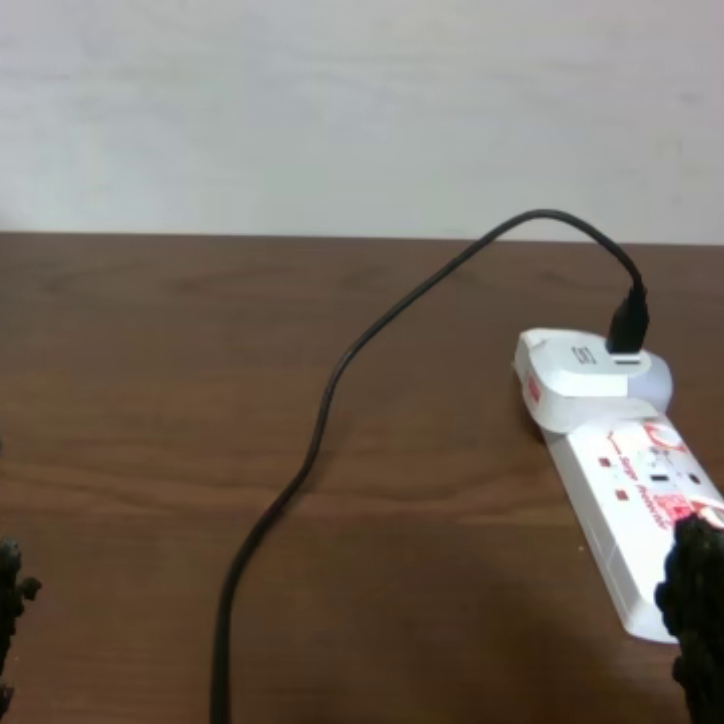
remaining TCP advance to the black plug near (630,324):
23.8 cm
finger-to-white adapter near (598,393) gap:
26.7 cm
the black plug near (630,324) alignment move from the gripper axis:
15.6 cm right and 5.0 cm down
